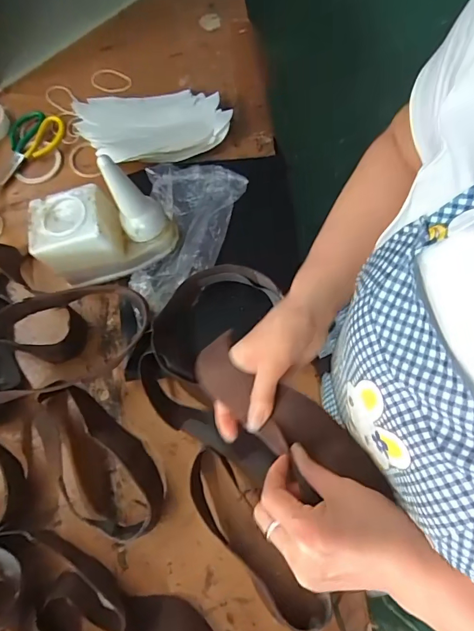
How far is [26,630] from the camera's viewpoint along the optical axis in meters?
0.528

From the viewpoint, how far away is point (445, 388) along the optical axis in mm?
219

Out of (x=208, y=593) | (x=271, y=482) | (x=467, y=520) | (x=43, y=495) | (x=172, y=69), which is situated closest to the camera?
(x=467, y=520)

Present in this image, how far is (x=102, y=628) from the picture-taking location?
0.544 metres

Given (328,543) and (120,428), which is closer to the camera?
(328,543)

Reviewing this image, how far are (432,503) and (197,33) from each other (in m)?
1.029

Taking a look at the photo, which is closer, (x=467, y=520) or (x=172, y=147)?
(x=467, y=520)

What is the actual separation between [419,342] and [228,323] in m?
0.531

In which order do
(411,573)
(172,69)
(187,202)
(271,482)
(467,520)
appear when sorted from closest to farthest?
(467,520)
(411,573)
(271,482)
(187,202)
(172,69)

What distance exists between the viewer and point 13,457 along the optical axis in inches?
24.74

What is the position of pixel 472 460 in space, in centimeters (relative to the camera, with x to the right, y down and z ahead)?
(12.4, 7.6, 21.1)

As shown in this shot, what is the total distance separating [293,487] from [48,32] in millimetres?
1428

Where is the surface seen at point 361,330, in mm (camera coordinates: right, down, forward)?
(82, 10, 271)

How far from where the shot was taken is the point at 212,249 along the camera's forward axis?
72.1 centimetres

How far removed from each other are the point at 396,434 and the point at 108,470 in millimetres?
504

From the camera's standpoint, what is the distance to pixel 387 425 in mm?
266

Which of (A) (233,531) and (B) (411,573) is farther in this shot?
(A) (233,531)

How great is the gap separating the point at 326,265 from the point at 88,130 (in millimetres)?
678

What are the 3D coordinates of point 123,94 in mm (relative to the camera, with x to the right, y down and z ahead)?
(-228, -450, 906)

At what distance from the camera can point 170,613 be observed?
534mm

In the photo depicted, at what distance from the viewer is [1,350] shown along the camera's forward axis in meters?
0.686

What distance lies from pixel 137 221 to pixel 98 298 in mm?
150

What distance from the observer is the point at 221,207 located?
2.412ft
